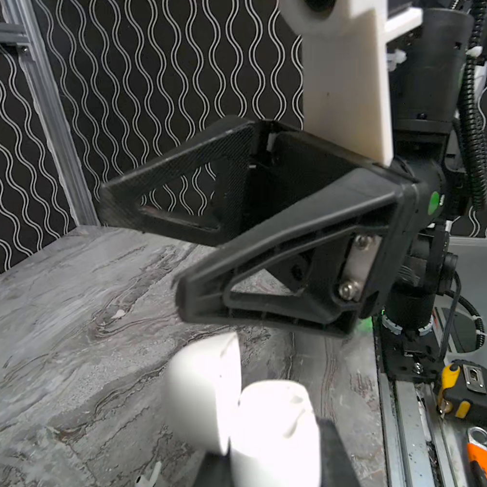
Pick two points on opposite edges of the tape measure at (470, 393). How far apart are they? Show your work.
Physical span ≈ 5.9 cm
Edge pixels: (462, 418), (481, 365)
Apparent span = sqrt((481 - 462)^2 + (418 - 365)^2) = 56 px
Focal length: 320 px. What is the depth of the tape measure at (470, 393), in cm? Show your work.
Depth = focal length * physical span / apparent span = 320 * 5.9 / 56 = 33.7 cm
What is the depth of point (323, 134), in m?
0.158
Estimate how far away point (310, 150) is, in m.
0.145
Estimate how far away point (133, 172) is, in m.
0.128
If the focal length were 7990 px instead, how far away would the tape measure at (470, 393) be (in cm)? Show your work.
Depth = focal length * physical span / apparent span = 7990 * 5.9 / 56 = 841.8 cm
